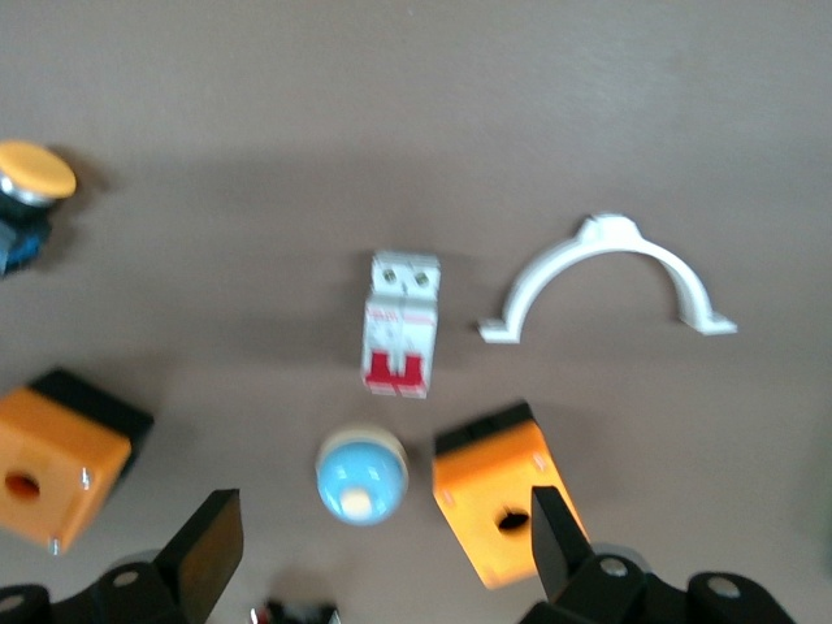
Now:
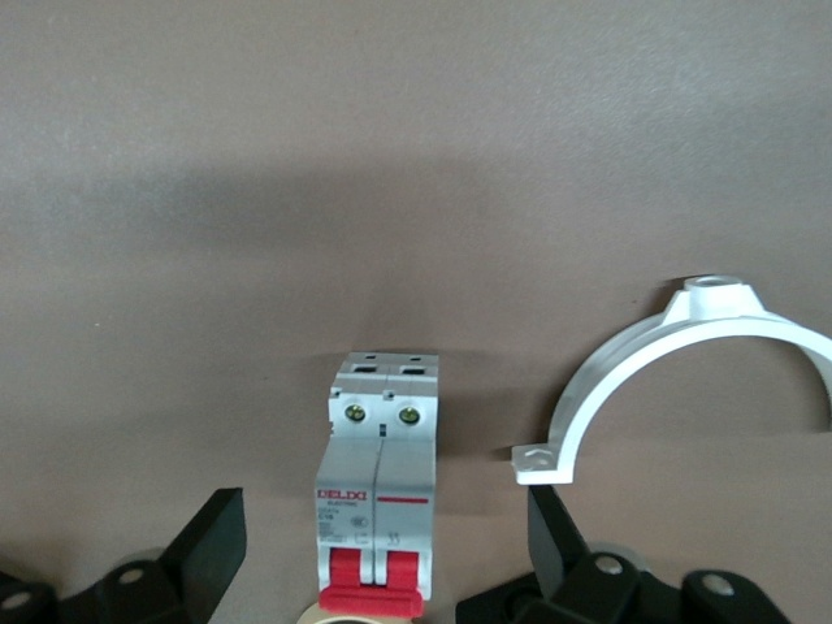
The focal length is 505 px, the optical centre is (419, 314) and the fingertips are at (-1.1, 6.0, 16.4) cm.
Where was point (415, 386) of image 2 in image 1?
[425, 263]
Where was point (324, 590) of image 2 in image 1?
[367, 379]
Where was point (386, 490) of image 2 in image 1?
[409, 311]
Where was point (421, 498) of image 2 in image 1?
[429, 319]
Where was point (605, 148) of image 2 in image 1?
[550, 128]
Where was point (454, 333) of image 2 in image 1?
[447, 242]
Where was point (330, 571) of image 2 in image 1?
[371, 366]
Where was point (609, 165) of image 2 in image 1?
[552, 139]
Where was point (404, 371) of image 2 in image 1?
[417, 259]
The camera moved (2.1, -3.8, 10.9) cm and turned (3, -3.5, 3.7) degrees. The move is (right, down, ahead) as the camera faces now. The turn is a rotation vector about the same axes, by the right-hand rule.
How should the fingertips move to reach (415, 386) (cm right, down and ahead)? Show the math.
In image 1: (425, 263)
Lens distortion: small
With the camera's turn undone = (425, 263) rotated by (-3, 3.5, -3.7) degrees = (453, 288)
Shift in y = 288 - 386 = -98 px
Pixels from centre = 288 - 314 = -26 px
Depth = (focal length * move down - pixels from centre * move ahead) / shift = (505 * (-3.8) - (-26) * 10.9) / (-98) = (-1919 - (-283.4)) / (-98) = -1635.6 / (-98) = 16.7 cm
Right of the camera = (x - centre x) * depth / focal length = (415 - 419) * 16.7 / 505 = -0.1 cm
Down from the camera = (y - centre y) * depth / focal length = (386 - 314) * 16.7 / 505 = 2.4 cm
Offset = (right, down, depth) - fingertips = (-0.1, 2.4, 16.7) - (-1.1, 6.0, 16.4) = (1.0, -3.6, 0.3) cm
Between the fingers? no
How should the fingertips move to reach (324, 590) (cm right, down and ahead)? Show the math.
In image 1: (367, 379)
Lens distortion: small
With the camera's turn undone = (367, 379) rotated by (-3, 3.5, -3.7) degrees = (403, 408)
Shift in y = 408 - 590 = -182 px
Pixels from centre = 408 - 314 = 94 px
Depth = (focal length * move down - pixels from centre * move ahead) / shift = (505 * (-3.8) - 94 * 10.9) / (-182) = (-1919 - 1024.6) / (-182) = -2943.6 / (-182) = 16.2 cm
Right of the camera ~ -3.1 cm
Down from the camera ~ 9.0 cm
Offset = (right, down, depth) - fingertips = (-3.1, 9.0, 16.2) - (-1.1, 6.0, 16.4) = (-2.0, 3.0, -0.2) cm
Between the fingers? no
